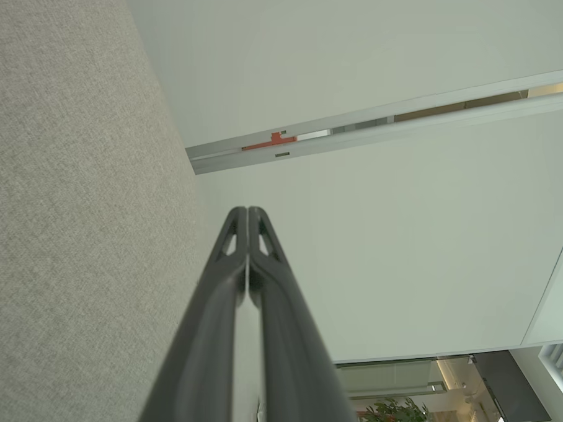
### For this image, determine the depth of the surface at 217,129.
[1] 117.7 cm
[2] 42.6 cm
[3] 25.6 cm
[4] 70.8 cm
4

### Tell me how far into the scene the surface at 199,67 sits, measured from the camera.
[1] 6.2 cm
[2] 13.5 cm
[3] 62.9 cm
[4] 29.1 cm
3

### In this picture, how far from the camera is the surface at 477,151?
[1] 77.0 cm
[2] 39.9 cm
1

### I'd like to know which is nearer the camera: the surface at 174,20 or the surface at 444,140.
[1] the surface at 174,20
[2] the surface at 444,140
1

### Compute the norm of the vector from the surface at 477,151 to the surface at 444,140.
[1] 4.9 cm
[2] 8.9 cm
2

